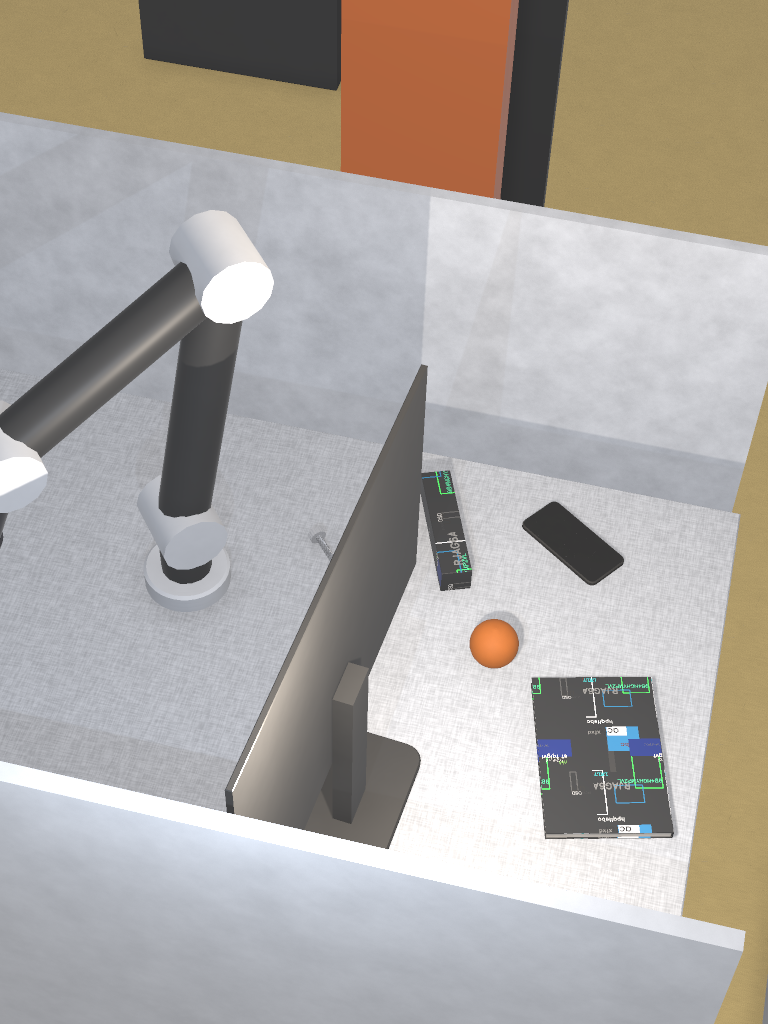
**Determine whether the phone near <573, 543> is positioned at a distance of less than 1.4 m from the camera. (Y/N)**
N

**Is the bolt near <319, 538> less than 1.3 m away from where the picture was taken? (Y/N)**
N

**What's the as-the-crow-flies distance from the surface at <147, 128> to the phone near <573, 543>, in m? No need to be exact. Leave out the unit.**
2.3

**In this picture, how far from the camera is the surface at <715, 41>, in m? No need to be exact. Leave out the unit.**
4.7

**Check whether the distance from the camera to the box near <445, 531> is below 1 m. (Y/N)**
N

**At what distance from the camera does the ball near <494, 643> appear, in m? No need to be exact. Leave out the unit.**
2.3

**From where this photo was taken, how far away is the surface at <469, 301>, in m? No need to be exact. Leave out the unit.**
2.7

